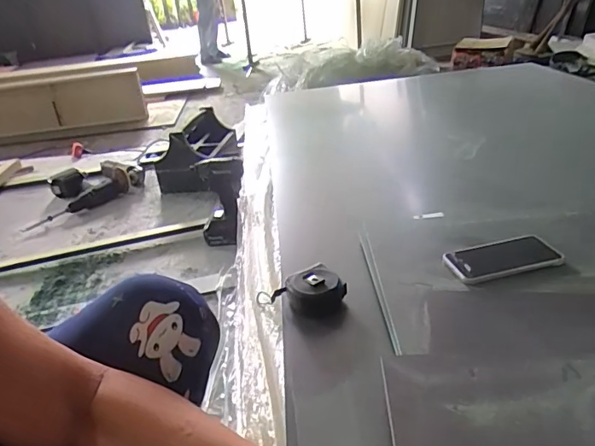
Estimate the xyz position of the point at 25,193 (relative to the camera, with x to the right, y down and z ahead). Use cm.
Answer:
(-89.2, -9.6, 158.4)

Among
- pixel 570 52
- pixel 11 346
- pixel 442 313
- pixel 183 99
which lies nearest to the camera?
pixel 11 346

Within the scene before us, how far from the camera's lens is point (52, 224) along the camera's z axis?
135.0cm

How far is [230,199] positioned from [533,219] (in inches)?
25.82

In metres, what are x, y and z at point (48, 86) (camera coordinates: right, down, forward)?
(-1.198, -0.654, 2.326)

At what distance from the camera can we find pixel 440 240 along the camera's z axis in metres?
0.897

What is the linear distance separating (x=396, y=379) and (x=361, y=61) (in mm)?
1972

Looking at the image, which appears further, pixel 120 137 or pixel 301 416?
pixel 120 137

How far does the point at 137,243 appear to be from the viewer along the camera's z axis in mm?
1227

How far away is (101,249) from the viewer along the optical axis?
4.024 ft

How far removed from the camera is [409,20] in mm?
2701

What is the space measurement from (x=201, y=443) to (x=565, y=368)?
41.5cm

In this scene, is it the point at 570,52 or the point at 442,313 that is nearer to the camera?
the point at 442,313

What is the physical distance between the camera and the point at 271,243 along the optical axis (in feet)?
3.108

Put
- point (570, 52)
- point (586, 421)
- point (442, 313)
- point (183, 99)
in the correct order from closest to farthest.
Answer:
point (586, 421) → point (442, 313) → point (570, 52) → point (183, 99)

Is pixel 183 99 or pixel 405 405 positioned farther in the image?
pixel 183 99

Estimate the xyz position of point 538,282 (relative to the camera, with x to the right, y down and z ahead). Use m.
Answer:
(0.345, 0.085, 0.697)

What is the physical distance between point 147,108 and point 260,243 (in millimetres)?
1810

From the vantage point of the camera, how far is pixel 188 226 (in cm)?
124.4

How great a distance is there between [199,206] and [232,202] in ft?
1.039

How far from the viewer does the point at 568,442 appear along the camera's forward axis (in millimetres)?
463

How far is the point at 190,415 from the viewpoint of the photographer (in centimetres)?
34.3

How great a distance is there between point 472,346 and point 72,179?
4.253 feet
